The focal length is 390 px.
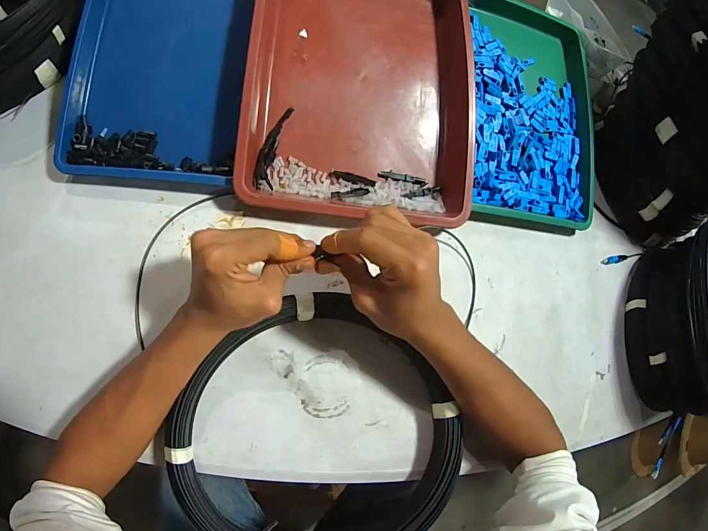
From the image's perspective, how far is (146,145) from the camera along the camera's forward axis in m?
0.393

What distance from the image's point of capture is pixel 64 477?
0.802ft

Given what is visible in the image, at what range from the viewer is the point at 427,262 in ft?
0.952

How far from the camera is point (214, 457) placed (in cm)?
33.6

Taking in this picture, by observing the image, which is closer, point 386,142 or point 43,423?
point 43,423

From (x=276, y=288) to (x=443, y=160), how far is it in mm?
281

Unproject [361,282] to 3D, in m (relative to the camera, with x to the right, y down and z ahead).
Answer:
(0.006, 0.014, 0.314)

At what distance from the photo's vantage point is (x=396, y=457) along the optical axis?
1.241 feet

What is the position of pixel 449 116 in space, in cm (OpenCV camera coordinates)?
(12.6, -17.7, 45.2)

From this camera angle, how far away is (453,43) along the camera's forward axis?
44.1 cm

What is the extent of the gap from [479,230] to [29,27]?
24.23 inches

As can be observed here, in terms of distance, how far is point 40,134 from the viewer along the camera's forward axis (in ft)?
1.239

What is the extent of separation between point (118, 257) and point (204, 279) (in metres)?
0.162

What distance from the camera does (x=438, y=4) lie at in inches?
17.76

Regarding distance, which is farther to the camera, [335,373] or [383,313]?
[335,373]

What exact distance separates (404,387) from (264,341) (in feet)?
0.506

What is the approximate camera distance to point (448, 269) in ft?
1.512

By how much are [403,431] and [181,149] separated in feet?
1.304

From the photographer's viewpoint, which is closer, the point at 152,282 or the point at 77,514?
the point at 77,514

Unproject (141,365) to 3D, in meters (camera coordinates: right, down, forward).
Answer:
(-0.174, 0.089, 0.290)

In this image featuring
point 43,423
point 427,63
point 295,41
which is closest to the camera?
point 43,423

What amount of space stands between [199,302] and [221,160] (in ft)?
0.669

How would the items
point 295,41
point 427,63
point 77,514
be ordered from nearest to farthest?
1. point 77,514
2. point 295,41
3. point 427,63
